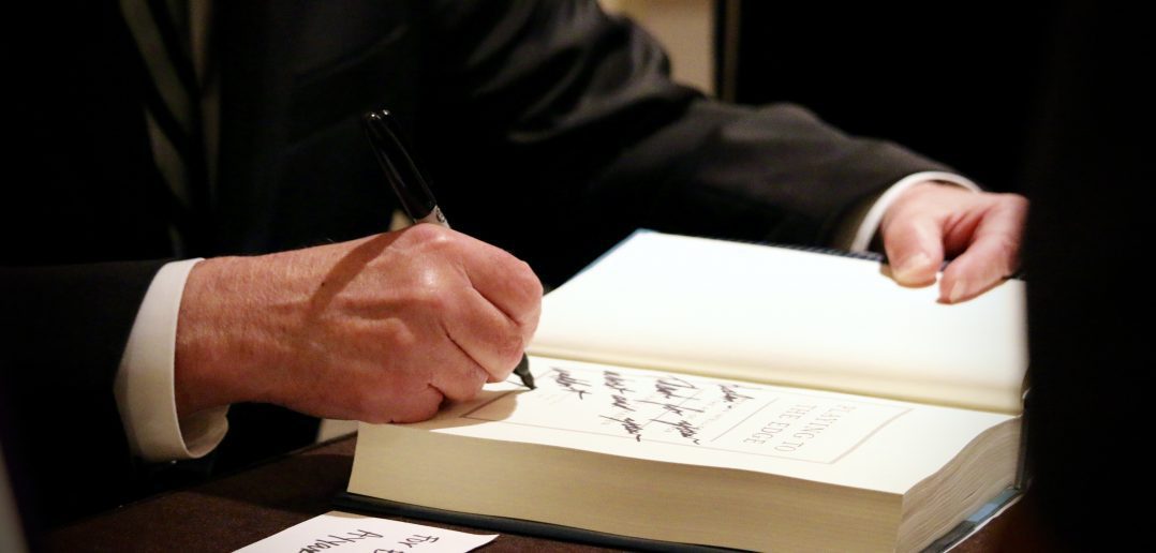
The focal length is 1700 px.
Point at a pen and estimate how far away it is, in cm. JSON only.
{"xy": [413, 189], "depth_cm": 69.8}
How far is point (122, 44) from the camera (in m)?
0.92
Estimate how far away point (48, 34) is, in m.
0.90
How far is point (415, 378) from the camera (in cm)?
66.5
